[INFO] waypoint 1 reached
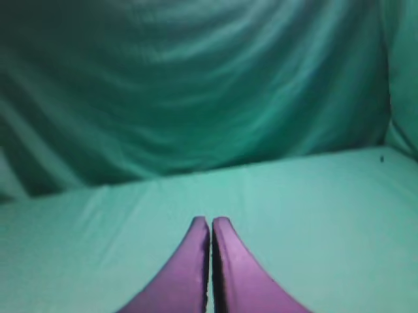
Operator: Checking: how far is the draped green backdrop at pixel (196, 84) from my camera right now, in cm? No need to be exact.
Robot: 73
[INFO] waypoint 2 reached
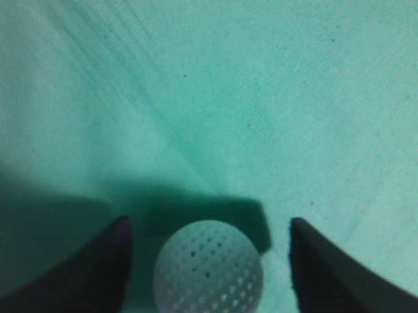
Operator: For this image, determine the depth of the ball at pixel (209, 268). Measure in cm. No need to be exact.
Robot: 12
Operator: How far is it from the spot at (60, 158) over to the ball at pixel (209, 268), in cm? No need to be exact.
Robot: 9
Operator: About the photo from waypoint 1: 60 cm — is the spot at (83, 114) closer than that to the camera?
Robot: No.
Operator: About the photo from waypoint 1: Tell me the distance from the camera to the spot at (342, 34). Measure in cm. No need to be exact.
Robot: 64
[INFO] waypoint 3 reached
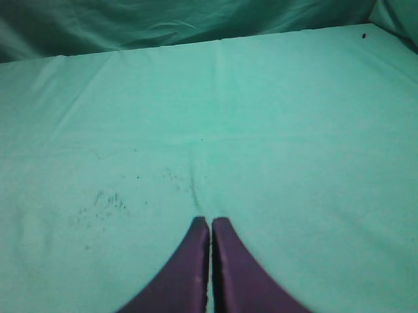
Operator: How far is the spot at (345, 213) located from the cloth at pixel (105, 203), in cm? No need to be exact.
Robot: 23
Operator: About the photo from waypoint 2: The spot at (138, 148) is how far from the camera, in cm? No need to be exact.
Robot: 15
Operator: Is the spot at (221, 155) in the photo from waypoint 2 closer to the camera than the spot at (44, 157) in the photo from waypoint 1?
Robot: Yes.
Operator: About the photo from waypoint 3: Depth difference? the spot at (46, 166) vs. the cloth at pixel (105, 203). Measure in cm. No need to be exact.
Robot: 7
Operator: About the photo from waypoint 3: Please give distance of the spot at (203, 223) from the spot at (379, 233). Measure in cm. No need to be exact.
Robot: 22
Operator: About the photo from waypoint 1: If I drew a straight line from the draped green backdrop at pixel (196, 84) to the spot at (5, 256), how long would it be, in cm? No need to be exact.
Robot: 51
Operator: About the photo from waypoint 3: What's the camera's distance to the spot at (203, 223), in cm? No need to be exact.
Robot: 11
